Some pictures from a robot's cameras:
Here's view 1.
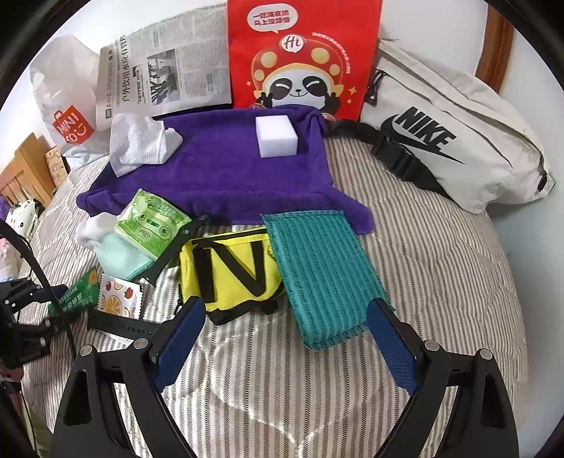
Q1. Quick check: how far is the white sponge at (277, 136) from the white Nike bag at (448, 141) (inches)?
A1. 9.6

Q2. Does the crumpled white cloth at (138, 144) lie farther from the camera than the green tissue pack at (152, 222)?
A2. Yes.

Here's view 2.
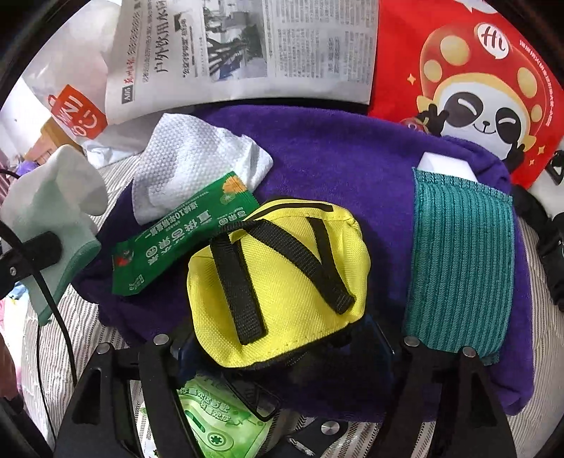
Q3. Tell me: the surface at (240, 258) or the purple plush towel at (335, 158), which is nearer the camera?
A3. surface at (240, 258)

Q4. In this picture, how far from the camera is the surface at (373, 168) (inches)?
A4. 6.7

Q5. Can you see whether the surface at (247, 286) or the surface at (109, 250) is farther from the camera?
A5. surface at (109, 250)

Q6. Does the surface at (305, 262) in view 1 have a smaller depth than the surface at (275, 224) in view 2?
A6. No.

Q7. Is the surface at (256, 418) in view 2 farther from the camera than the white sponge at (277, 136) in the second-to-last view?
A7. No.

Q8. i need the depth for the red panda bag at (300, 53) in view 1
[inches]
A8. 9.4

